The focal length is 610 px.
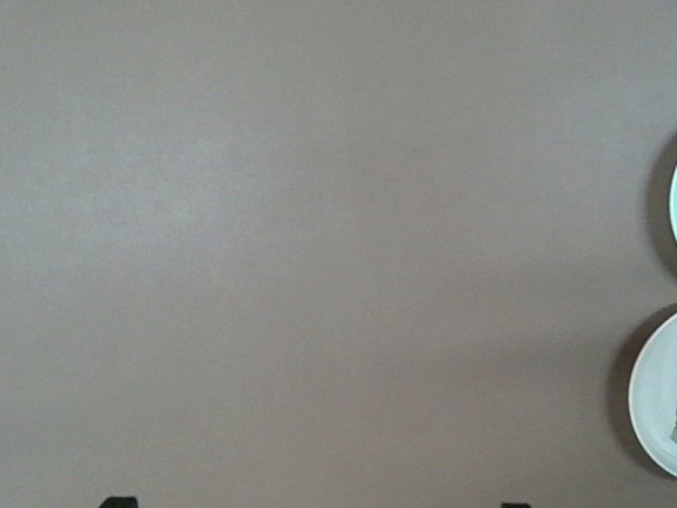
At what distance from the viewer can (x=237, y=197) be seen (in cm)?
62.5

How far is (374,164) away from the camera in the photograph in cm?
61.8

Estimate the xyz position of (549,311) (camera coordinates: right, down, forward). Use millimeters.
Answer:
(217, 60, 618)

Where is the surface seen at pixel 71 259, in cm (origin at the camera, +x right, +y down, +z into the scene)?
(-27.2, 0.7, 63.4)

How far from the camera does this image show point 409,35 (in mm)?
610

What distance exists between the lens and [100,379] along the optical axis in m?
0.640

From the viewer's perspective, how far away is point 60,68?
2.048 feet

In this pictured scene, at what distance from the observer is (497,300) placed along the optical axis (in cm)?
62.0

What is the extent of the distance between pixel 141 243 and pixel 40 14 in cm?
24.1

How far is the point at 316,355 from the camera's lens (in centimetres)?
63.0

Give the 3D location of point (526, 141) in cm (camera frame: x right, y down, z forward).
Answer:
(18.7, -11.1, 61.1)

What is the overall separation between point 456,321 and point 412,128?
199 mm

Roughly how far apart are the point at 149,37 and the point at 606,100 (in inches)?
17.86

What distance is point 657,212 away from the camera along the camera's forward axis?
1.999 feet

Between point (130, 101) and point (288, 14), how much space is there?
0.177 metres

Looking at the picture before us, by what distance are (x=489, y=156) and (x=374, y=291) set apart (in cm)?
17.6

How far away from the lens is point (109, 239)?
0.632 meters

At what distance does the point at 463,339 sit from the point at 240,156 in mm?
292
